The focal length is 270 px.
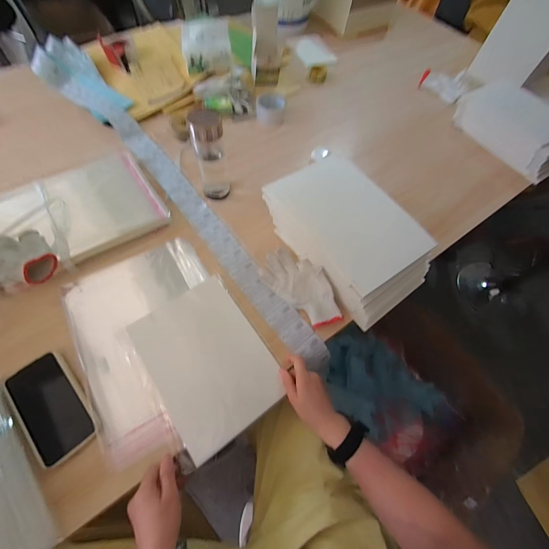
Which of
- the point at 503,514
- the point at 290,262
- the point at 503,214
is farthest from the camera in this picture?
the point at 503,214

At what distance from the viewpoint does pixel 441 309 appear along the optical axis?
1.59 metres

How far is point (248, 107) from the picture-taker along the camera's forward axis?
31.38 inches

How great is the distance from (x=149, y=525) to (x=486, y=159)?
43.45 inches

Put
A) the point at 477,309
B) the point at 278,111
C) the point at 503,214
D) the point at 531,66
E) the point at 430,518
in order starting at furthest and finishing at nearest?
the point at 477,309 → the point at 503,214 → the point at 531,66 → the point at 278,111 → the point at 430,518

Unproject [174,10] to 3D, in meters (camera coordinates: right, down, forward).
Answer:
(-0.424, -1.112, 1.126)

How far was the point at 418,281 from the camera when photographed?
56.0cm

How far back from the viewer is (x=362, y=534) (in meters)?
0.40

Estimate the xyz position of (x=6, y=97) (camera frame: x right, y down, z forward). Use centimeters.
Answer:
(-75.7, -50.0, 75.4)

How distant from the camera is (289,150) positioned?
30.98 inches

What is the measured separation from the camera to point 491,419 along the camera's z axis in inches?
32.60

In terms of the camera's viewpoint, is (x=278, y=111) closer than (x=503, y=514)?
Yes

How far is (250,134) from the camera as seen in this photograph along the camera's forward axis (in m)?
0.79

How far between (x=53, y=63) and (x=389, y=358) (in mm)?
1465

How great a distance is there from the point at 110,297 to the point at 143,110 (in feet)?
1.86

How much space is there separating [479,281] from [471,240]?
0.23 meters

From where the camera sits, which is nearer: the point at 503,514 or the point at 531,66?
the point at 531,66

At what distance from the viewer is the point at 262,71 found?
2.718 ft

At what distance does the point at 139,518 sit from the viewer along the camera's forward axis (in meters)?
0.34

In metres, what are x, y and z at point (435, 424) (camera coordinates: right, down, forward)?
(0.552, 0.512, 0.914)

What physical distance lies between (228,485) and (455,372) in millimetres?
926

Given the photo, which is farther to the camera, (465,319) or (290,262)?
(465,319)

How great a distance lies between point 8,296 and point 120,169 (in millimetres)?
347
